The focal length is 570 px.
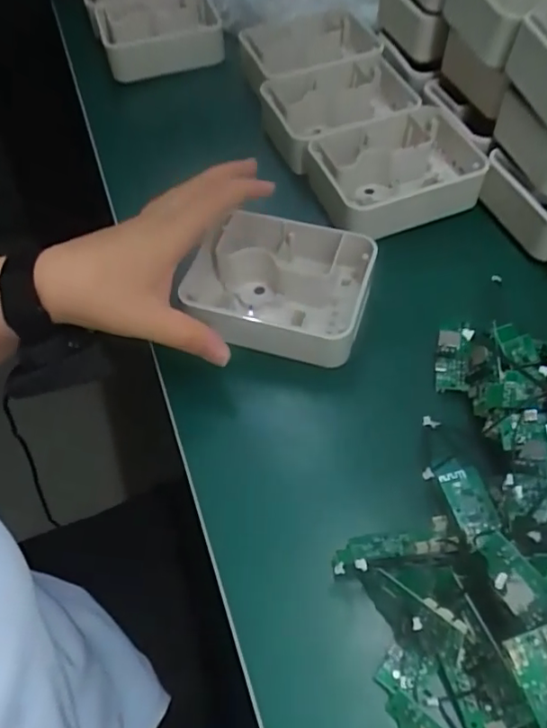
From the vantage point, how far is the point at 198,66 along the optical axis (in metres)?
0.598

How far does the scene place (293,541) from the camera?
539mm

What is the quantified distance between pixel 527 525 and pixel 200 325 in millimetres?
222

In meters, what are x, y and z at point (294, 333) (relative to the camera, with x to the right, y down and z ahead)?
(0.014, -0.020, 0.386)

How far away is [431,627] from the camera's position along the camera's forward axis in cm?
29.3

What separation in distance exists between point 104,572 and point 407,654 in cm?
33.5

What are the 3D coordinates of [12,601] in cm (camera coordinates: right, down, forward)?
(-11.7, 10.7, 25.7)

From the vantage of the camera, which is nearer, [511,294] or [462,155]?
[511,294]

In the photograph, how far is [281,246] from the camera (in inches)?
17.71

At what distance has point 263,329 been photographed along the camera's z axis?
0.391 m

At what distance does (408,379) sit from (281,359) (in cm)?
9.2

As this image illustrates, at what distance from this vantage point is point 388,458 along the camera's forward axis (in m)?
0.464

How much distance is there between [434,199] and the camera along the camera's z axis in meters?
0.451

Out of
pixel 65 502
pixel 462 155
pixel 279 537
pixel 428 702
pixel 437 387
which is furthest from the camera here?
pixel 65 502

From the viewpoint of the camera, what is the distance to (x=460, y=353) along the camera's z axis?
1.320 ft

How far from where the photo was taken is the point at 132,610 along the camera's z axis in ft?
1.763

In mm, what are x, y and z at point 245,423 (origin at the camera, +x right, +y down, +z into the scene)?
(-22, 47, 446)

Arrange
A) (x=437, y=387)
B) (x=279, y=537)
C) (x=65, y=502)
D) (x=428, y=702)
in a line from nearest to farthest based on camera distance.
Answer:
(x=428, y=702) → (x=437, y=387) → (x=279, y=537) → (x=65, y=502)

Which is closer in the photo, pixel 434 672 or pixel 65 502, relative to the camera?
pixel 434 672

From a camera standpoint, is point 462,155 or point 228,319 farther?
point 462,155

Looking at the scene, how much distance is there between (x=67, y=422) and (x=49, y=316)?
0.248 meters

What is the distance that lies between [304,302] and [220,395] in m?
0.095

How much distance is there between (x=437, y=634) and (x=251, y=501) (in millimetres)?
249
